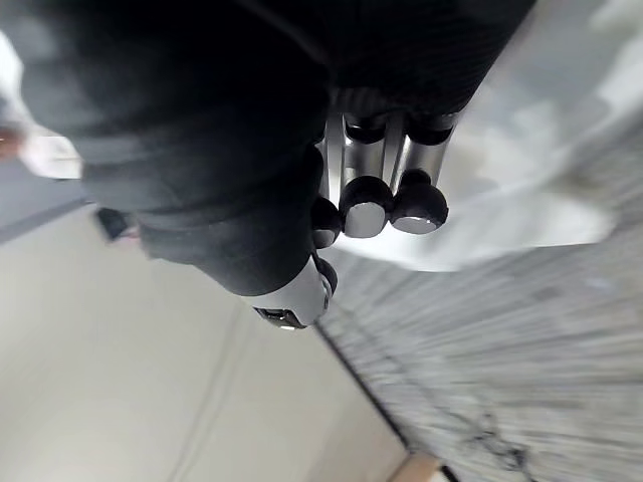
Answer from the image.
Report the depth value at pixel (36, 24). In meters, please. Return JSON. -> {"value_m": 0.038}
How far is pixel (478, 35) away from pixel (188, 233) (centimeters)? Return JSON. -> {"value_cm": 8.4}
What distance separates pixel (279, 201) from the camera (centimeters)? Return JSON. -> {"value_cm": 6.5}
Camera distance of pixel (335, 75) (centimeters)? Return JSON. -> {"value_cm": 6.9}
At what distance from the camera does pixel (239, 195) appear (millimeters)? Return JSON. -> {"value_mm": 59}
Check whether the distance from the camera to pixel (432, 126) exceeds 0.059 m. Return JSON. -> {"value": true}
